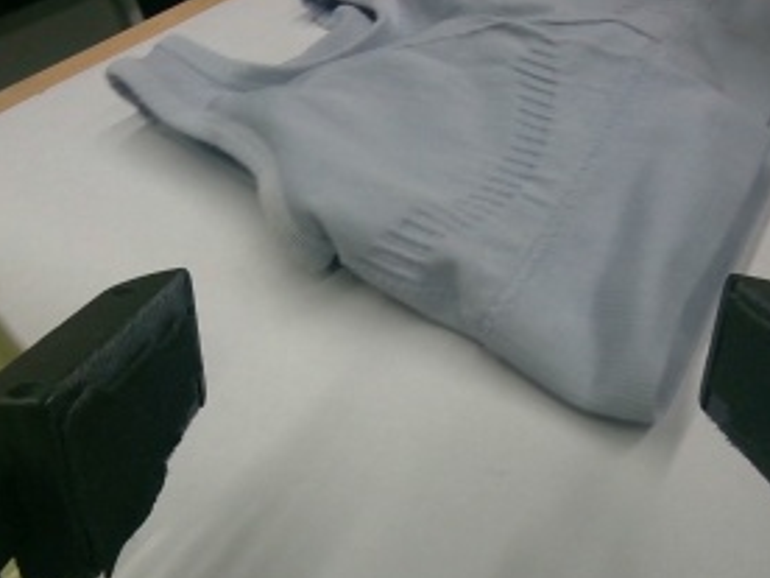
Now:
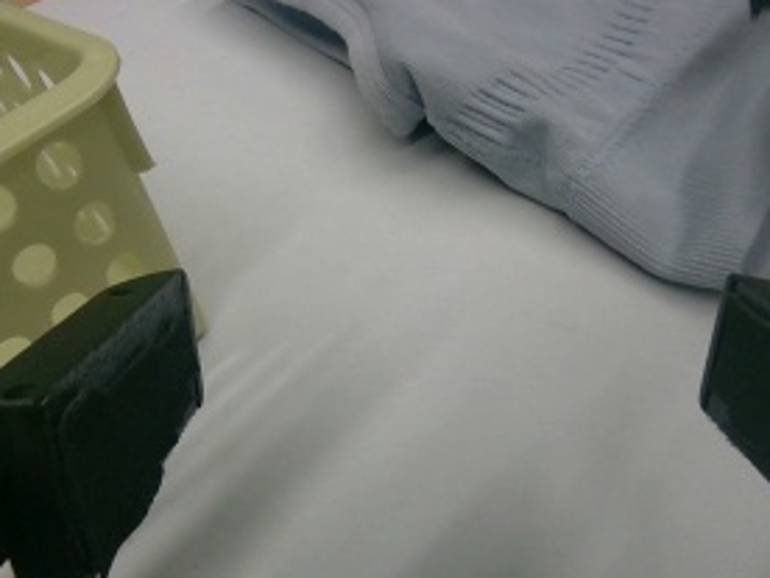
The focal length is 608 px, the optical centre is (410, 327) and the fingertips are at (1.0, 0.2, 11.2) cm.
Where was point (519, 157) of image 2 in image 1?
[433, 292]
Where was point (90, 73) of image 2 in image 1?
out of view
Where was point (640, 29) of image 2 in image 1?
[539, 151]
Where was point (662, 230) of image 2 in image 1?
[578, 362]
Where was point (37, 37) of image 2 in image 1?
out of view
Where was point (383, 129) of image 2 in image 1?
[299, 265]
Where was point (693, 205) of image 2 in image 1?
[605, 333]
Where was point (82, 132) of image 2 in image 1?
out of view
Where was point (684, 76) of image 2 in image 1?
[585, 198]
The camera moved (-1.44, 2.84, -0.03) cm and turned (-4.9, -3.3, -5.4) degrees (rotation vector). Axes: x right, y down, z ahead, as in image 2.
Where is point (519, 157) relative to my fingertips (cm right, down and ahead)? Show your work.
Match in image 1: (433, 292)
Lens distortion: small
With the camera's turn undone = (433, 292) rotated by (4.9, 3.3, 5.4) degrees = (474, 243)
Parallax in y = 243 - 157 = 86 px
Pixels from centre = 243 - 327 = -84 px
Depth = (focal length × move down - pixels from centre × move ahead) / parallax = (608 × 2.84 - (-84) × (-0.03)) / 86 = (1726.72 - 2.52) / 86 = 1724.2 / 86 = 20.0 cm
Right of the camera = (x - centre x) × depth / focal length = (519 - 410) × 20.0 / 608 = 3.6 cm
Down from the camera = (y - centre y) × depth / focal length = (157 - 327) × 20.0 / 608 = -5.6 cm
Offset = (right, down, depth) - fingertips = (3.6, -5.6, 20.0) - (1.0, 0.2, 11.2) = (2.6, -5.8, 8.8) cm
Between the fingers? no
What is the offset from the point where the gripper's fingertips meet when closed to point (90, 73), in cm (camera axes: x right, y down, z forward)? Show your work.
Match in image 1: out of view, so can't triangulate
Estimated depth ≈ 11.5 cm
Right of the camera = (x - centre x) × depth / focal length = (90 - 410) × 11.5 / 608 = -6.1 cm
Down from the camera = (y - centre y) × depth / focal length = (73 - 327) × 11.5 / 608 = -4.8 cm
Offset = (right, down, depth) - fingertips = (-6.1, -4.8, 11.5) - (1.0, 0.2, 11.2) = (-7.1, -5.0, 0.3) cm
Between the fingers? no
